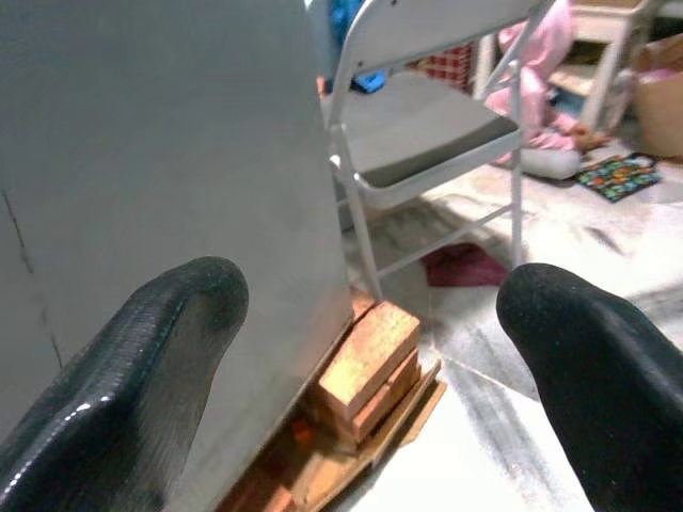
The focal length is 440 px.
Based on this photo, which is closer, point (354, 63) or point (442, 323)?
point (354, 63)

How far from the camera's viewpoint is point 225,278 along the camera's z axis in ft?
0.304

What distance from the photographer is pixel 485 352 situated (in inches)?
37.36

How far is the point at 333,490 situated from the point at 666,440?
77.7cm

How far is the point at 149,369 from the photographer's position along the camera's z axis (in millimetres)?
61

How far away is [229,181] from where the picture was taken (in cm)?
42.3

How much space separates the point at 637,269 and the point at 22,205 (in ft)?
4.071

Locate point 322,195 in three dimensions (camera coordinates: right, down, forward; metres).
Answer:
(-0.029, -0.081, 0.577)

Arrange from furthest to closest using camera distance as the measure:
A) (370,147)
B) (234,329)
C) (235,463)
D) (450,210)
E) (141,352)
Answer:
(450,210) > (370,147) > (235,463) > (234,329) > (141,352)

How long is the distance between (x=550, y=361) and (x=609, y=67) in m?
1.695

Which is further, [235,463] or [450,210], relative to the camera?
[450,210]

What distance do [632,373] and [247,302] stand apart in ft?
0.260

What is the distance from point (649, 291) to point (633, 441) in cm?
118.0

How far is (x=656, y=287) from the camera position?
1033mm

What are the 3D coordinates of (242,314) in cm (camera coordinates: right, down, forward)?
(-2.4, 1.4, 10.4)

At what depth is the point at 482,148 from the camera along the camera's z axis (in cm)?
83.2

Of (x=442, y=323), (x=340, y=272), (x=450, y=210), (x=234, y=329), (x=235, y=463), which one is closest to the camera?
(x=234, y=329)

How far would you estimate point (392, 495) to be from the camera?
2.524ft

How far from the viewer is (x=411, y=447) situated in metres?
0.824

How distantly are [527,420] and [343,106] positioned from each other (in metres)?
0.677

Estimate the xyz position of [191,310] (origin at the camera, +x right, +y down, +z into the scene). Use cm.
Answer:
(-2.7, 0.9, 7.6)

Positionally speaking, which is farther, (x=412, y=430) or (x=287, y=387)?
(x=412, y=430)

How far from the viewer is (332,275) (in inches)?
26.56
